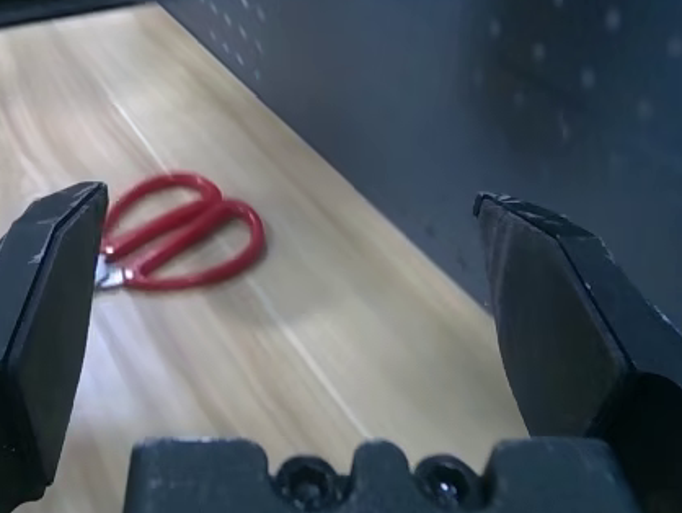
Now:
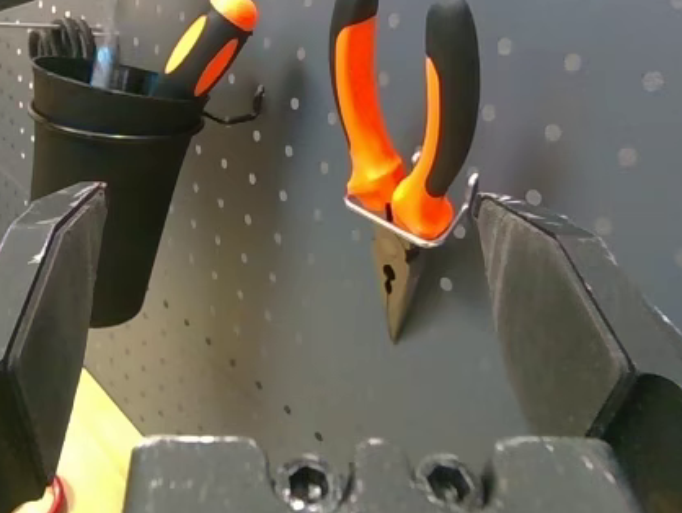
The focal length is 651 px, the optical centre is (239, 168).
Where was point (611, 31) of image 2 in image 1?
out of view
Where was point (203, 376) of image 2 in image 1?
[469, 79]
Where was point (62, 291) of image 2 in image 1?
on the gripper
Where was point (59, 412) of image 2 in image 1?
on the gripper
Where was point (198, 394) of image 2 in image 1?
[454, 107]
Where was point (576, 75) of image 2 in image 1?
out of view
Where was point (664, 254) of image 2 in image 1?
out of view
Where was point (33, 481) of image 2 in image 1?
on the gripper
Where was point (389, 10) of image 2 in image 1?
out of view
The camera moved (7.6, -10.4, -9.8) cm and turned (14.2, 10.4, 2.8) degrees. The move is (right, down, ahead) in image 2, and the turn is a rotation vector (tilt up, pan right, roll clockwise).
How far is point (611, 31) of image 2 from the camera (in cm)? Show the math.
Same point in image 1: out of view, so can't triangulate
Estimated depth ~ 20.4 cm
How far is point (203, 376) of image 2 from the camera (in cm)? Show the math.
Same point in image 1: (469, 79)
Lens distortion: small
Corrected for the turn = (469, 79) rotated by (-14.2, -10.4, -2.8) degrees = (341, 234)
Disparity in y = 234 - 376 = -142 px
Pixels from centre = 234 - 168 = 66 px
Depth = (focal length * move down - pixels from centre * move ahead) / disparity = (651 * (-10.4) - 66 * (-9.8)) / (-142) = (-6770.4 - (-646.8)) / (-142) = -6123.6 / (-142) = 43.1 cm
